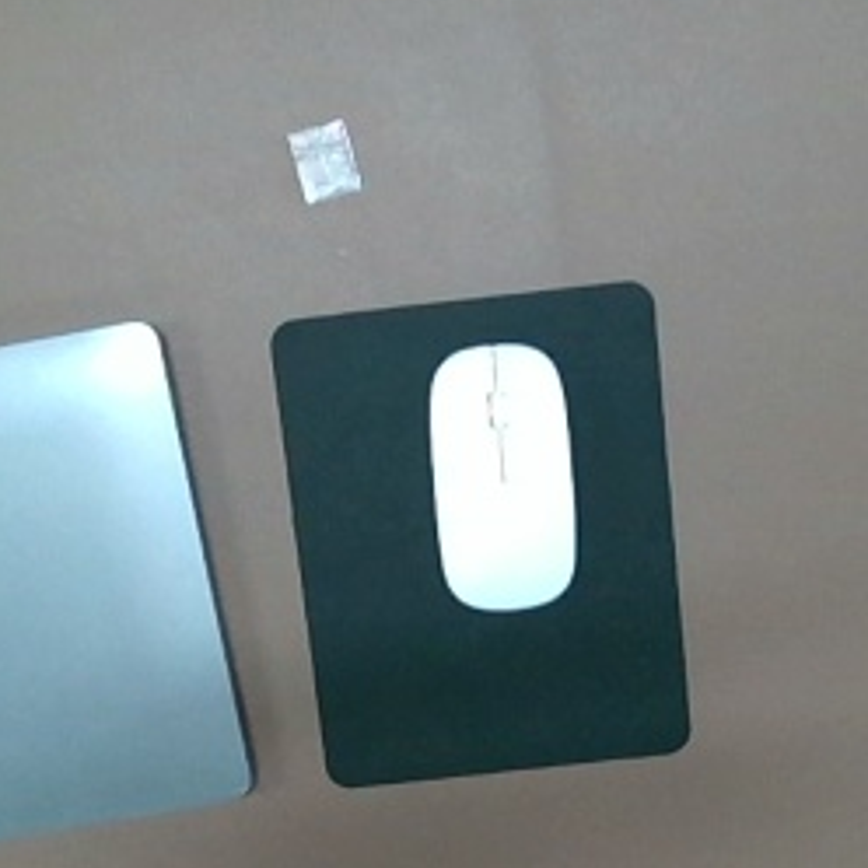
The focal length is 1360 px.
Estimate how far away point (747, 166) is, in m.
0.563
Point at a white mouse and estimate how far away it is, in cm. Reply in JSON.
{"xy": [491, 400], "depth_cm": 57.8}
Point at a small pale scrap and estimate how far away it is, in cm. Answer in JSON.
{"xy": [323, 148], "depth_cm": 56.2}
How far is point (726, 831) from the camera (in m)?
0.611
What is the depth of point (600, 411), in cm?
57.9
